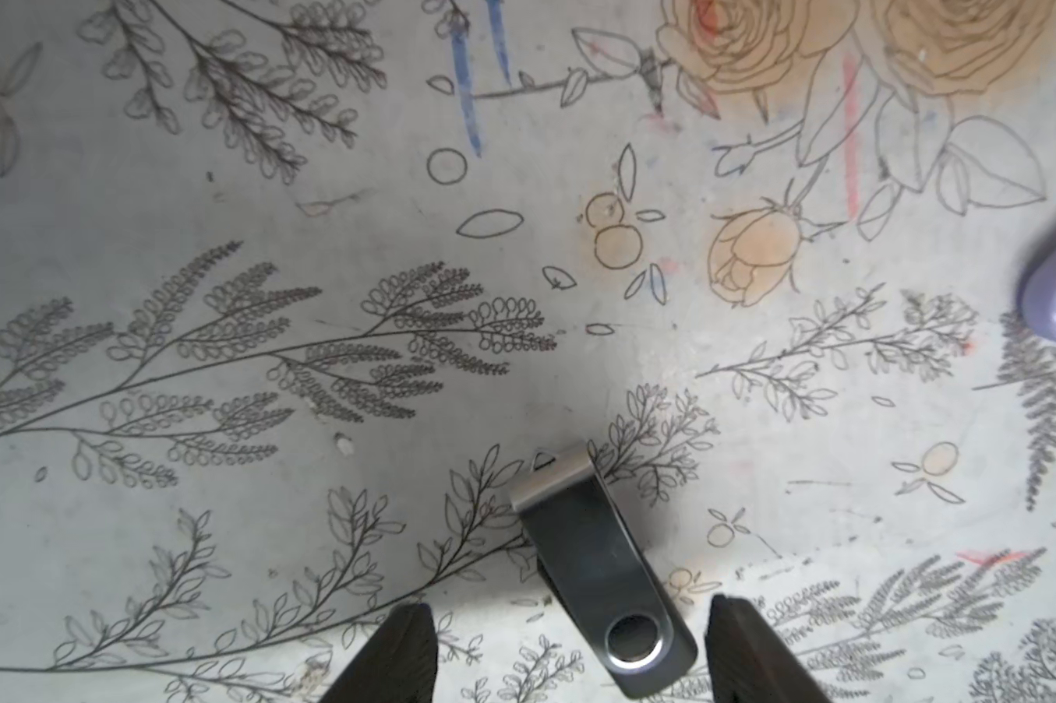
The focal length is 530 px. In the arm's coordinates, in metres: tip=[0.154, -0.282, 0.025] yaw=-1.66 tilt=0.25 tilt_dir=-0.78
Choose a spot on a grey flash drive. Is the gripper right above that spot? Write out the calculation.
Grey flash drive: pixel (592, 567)
Going straight down, the gripper lands at: (557, 602)
Offset right in the picture: about 0.006 m
Offset up in the picture: about 0.007 m
Picture right, in the arm's axes = (cos(yaw), sin(yaw)) = (cos(-1.66), sin(-1.66)) = (-0.089, -0.996)
Picture up, in the arm's axes = (-sin(yaw), cos(yaw)) = (0.996, -0.089)
Move = offset right * picture right + offset up * picture up = 0.006 * (-0.089, -0.996) + 0.007 * (0.996, -0.089) = (0.006, -0.007) m
Goal = tip + move = (0.154, -0.282) + (0.006, -0.007) = (0.160, -0.289) m
Length of the move = sqrt(0.006^2 + (-0.007)^2) = 0.009 m
Lined up (within 0.02 m)? 0.009 < 0.02, so yes
